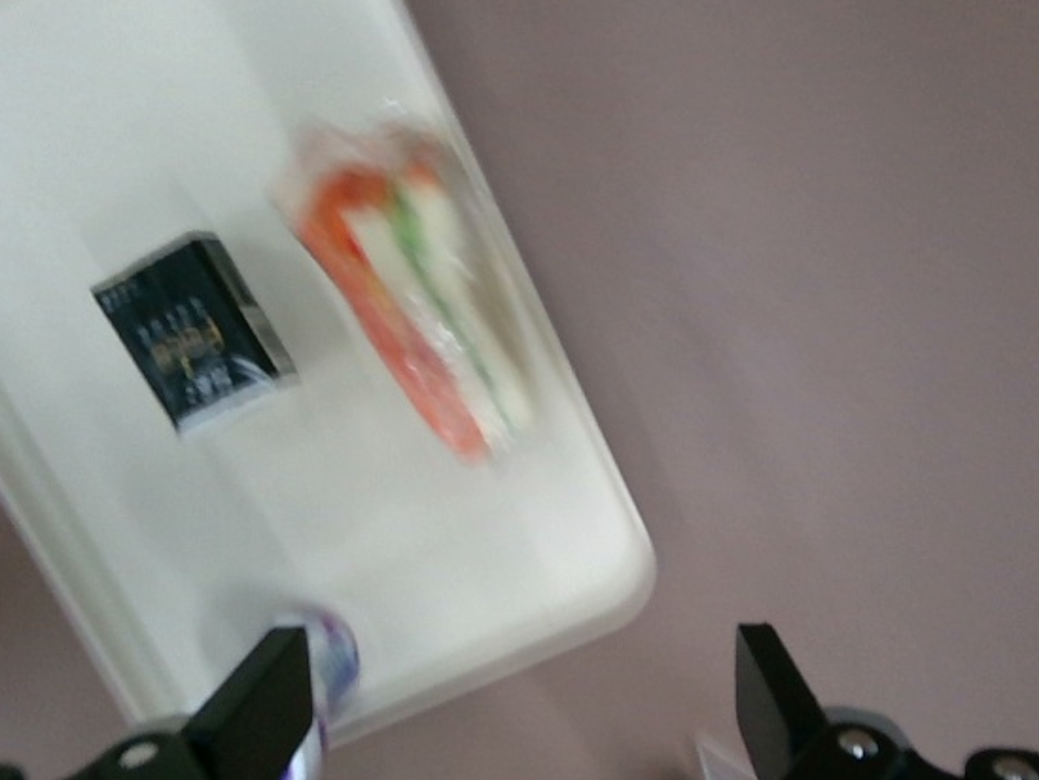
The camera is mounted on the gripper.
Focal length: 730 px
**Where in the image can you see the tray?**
(x=131, y=97)

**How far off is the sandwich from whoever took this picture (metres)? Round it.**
about 0.27 meters

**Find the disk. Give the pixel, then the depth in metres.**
not in frame

